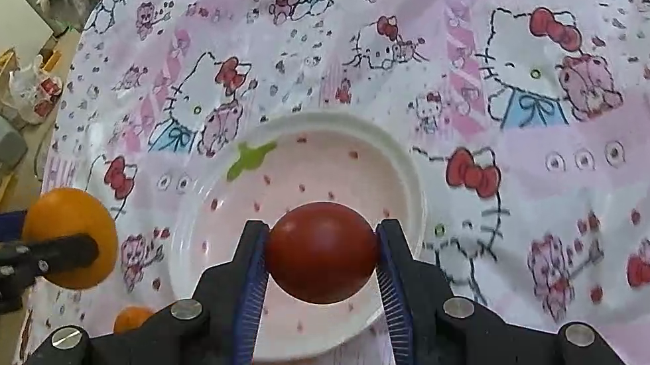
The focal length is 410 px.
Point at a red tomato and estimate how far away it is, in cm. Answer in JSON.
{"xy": [322, 252], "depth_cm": 10.3}
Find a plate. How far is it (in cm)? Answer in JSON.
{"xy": [296, 159], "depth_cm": 33.7}
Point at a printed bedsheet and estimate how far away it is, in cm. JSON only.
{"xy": [617, 69], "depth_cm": 24.6}
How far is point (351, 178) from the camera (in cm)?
31.0
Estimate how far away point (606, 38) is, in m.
0.273
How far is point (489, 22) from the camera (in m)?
0.346
